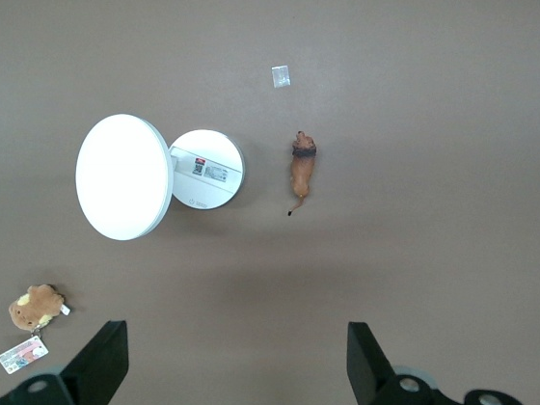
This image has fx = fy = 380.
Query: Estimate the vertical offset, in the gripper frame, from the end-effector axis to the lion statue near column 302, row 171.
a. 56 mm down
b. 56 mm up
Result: b
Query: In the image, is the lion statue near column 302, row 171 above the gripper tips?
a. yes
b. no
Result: a
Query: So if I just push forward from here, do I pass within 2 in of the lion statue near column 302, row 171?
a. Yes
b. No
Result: b
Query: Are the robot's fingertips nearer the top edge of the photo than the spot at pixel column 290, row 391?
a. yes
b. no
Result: a
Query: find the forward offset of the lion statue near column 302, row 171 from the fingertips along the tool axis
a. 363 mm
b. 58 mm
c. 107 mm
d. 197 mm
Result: a
